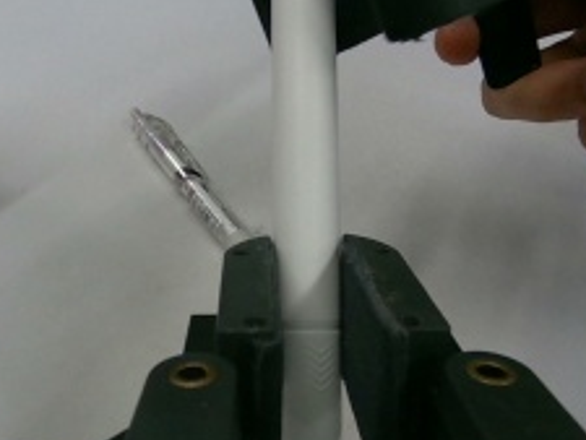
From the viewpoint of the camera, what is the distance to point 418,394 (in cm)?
7.2

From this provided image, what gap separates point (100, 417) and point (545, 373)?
6.05 inches

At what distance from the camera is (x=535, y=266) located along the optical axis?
0.806 ft

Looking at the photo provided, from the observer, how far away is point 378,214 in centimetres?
25.4

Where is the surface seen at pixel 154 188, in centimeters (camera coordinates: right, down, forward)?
(-6.1, -1.4, 24.5)

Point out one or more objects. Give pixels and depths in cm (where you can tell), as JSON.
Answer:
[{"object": "white tube", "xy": [308, 167], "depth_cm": 8.8}, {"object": "clear pen", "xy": [188, 178]}]

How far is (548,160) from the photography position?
308 millimetres

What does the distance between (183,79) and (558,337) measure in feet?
0.73

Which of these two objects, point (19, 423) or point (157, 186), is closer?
point (19, 423)

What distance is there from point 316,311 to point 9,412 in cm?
12.4

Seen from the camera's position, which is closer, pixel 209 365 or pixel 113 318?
pixel 209 365

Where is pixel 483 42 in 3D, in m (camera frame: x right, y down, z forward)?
(0.057, -0.054, 0.178)

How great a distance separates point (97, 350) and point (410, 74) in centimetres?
25.6

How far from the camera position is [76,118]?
0.27m

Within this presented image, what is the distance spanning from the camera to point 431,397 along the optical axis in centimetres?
7.1

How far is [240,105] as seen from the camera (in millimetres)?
302

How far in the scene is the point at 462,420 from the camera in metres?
0.06

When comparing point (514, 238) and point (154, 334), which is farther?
point (514, 238)
